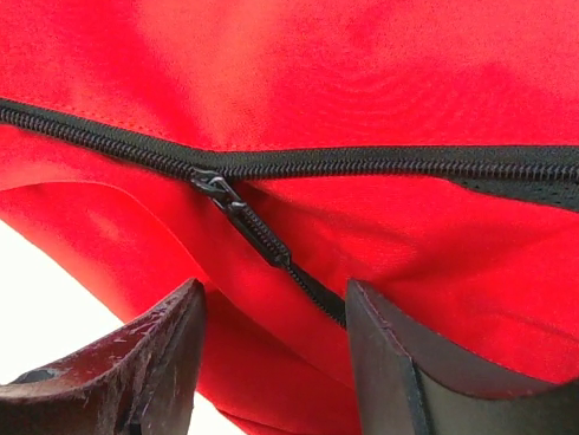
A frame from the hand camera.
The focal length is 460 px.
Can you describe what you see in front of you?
I see red fabric with a black zipper running across it, a black pull hanging down from the zipper, and two dark gripper fingers at the bottom of the view.

Quick one: depth of the spot at pixel (520, 343) in inches?
4.8 inches

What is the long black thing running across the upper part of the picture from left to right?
A zipper

What depth does the camera see the slider located at (212, 183) at in inches?
5.1 inches

Distance of the jacket located at (383, 53) from camera < 7.5 inches? (Y/N)
Y

is the spot at pixel (62, 310) nearer to camera compared to the spot at pixel (123, 136)
(Y/N)
N

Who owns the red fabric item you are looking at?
I can't tell from the photo.

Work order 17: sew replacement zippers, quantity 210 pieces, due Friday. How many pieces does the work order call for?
210 pieces

